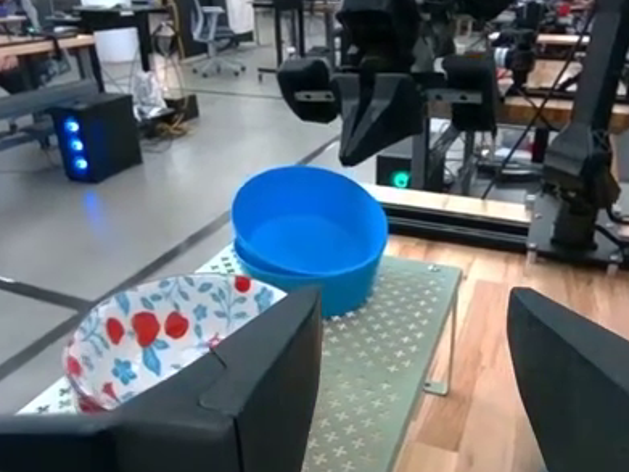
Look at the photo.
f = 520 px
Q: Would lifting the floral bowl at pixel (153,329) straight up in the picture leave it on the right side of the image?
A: no
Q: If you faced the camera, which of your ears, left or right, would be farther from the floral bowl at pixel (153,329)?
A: left
